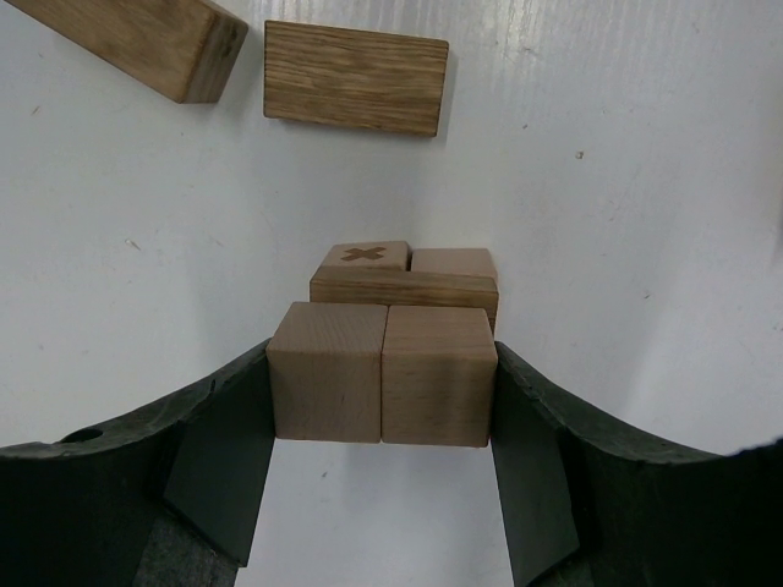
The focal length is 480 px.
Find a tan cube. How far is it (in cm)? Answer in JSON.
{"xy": [438, 363], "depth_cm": 12.4}
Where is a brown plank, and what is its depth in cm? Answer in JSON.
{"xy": [327, 76], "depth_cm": 15.6}
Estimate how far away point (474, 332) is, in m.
0.134
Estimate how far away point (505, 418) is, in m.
0.115
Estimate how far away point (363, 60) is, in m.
0.154
